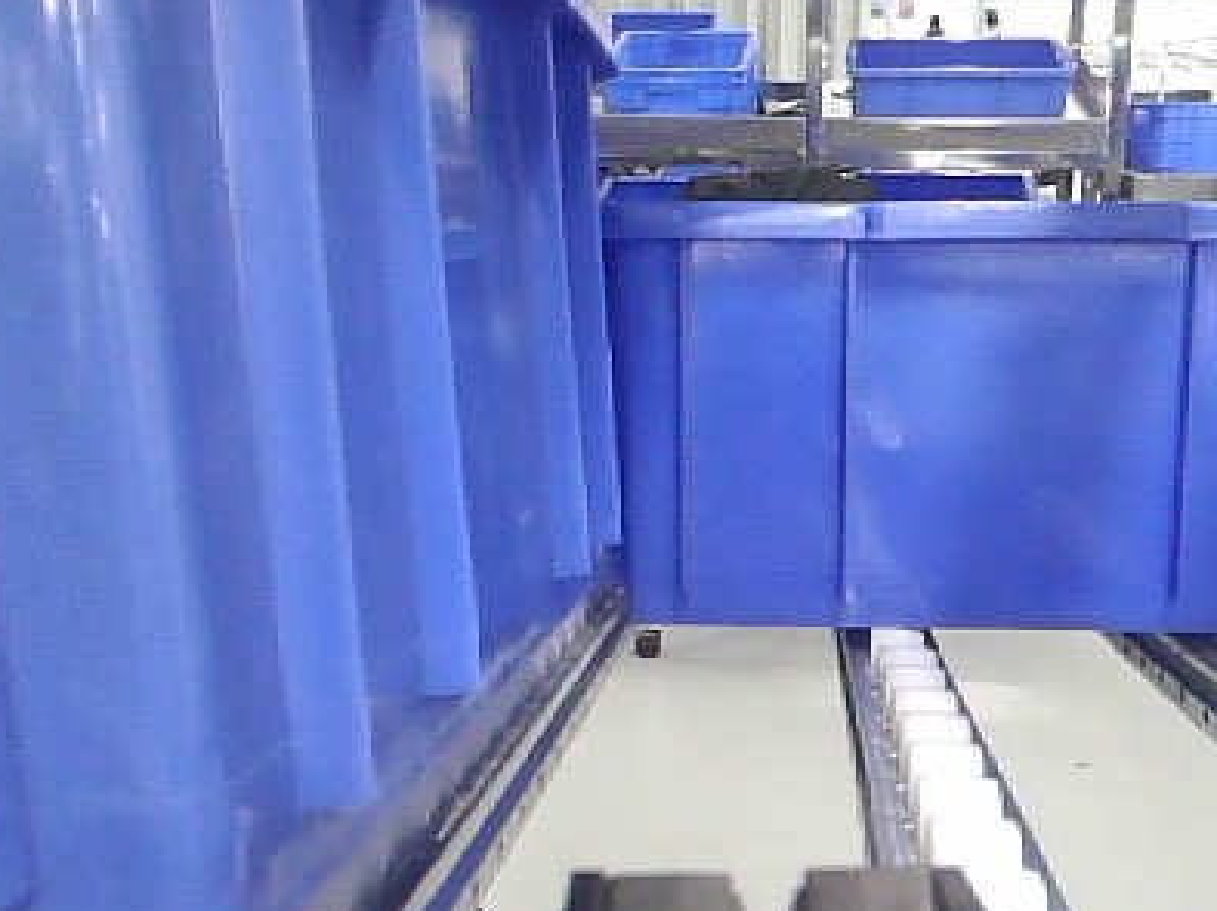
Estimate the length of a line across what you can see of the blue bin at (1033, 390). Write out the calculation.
Physical size: about 17.0 cm
Edges: (1031, 624), (1036, 204)
Size in pixels = sqrt((1036 - 1031)^2 + (624 - 204)^2) = 420 px
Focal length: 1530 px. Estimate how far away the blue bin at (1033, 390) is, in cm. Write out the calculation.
Depth = focal length * physical size / size in pixels = 1530 * 17.0 / 420 = 61.9 cm
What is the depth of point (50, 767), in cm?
21.0
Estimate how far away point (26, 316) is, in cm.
19.3
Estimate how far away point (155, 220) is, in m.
0.200
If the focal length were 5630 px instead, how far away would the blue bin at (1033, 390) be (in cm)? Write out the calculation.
Depth = focal length * physical size / size in pixels = 5630 * 17.0 / 420 = 227.9 cm
